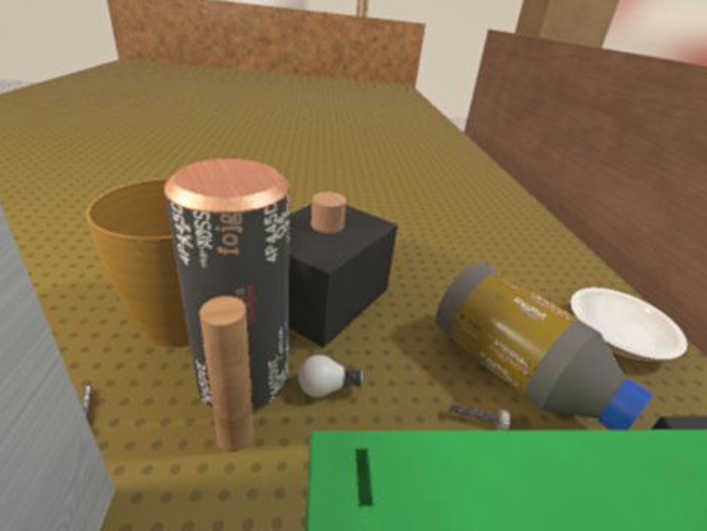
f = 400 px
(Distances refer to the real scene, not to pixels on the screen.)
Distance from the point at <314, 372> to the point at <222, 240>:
4 inches
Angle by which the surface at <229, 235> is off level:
90°
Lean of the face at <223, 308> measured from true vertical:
90°
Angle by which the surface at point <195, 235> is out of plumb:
0°
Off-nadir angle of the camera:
56°
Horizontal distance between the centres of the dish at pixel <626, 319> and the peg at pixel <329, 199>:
9 inches
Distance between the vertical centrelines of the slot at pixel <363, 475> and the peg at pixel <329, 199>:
8 inches
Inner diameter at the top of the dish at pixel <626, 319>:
3 inches
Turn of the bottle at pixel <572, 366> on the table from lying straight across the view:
52°
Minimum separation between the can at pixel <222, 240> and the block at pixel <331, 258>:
1 inch
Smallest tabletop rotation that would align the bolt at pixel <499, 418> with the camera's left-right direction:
13°
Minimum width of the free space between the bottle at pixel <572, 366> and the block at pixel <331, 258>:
2 inches
